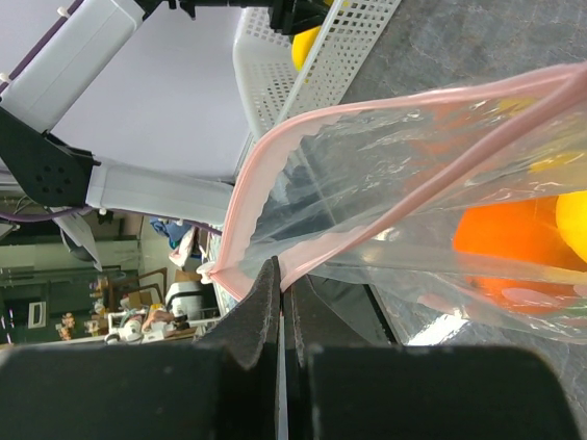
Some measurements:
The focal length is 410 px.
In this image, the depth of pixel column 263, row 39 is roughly 70.2 centimeters.
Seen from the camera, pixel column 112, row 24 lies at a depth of 44.0 centimeters.
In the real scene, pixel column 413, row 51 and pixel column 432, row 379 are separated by 50.4 centimeters, point to point.
